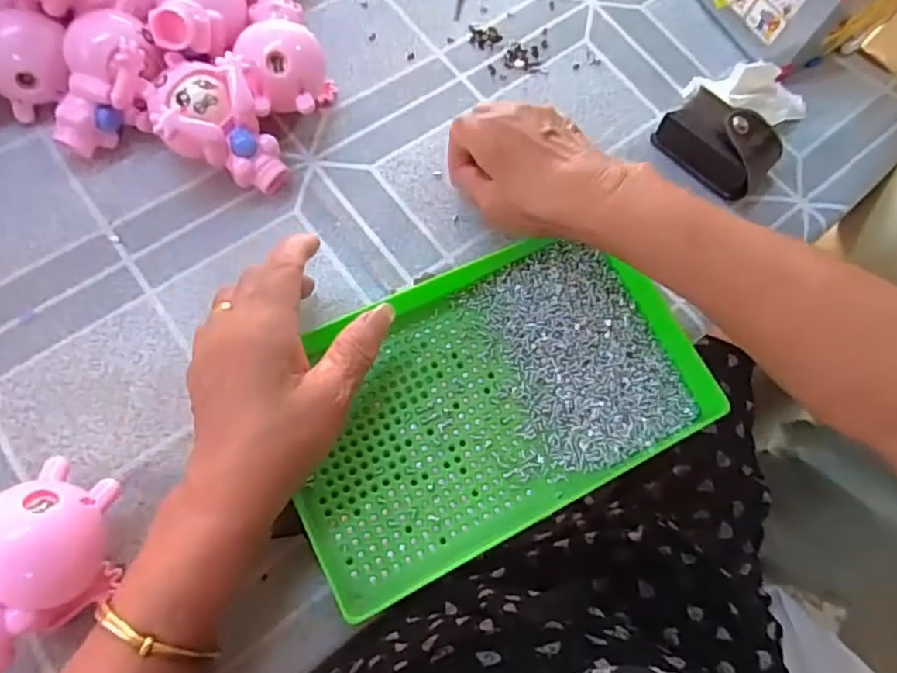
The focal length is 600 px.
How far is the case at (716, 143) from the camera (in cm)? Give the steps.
Edge pixels: (665, 114), (760, 185)
Actual size ≈ 8.6 cm
Size in the image = √((760 − 665)² + (185 − 114)²) = 119 px
Distance from the camera = focal length × actual size / size in the image = 600 × 8.6 / 119 = 43.4 cm
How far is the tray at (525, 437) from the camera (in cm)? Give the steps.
Edge pixels: (295, 506), (662, 295)
Actual size ≈ 25.0 cm
Size in the image = √((662 − 295)² + (506 − 295)²) = 423 px
Distance from the camera = focal length × actual size / size in the image = 600 × 25.0 / 423 = 35.5 cm
